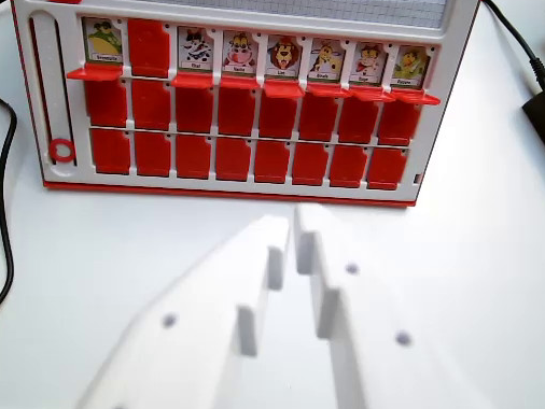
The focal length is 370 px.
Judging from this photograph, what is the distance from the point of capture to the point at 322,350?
0.269 metres

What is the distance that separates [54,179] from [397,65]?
0.277 m

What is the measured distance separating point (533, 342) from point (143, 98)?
13.37 inches

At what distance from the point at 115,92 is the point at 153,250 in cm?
12.1

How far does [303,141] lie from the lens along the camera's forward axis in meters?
0.291

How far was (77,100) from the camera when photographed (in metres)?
0.257

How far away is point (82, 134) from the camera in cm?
27.0

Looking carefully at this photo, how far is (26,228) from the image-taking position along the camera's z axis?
27.5 cm

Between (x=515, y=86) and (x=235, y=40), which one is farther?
(x=515, y=86)

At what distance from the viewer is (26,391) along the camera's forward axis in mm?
233

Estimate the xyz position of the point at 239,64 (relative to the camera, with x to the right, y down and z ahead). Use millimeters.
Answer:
(-24, -102, 263)

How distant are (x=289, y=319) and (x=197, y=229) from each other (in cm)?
9.7

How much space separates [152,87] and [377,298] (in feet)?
0.784

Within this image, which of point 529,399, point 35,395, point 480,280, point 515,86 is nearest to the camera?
point 35,395

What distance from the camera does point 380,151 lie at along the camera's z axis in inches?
11.81

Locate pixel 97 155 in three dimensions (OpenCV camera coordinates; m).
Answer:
(-0.135, -0.038, 0.279)

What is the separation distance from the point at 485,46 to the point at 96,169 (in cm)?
43.1

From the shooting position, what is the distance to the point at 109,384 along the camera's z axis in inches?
2.05

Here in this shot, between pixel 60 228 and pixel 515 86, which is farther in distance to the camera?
pixel 515 86

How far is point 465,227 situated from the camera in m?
0.331

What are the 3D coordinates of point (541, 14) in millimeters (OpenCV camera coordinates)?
(328, -233, 458)

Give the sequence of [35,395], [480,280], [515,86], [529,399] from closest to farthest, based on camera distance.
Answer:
1. [35,395]
2. [529,399]
3. [480,280]
4. [515,86]

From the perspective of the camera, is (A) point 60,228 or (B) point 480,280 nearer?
(A) point 60,228
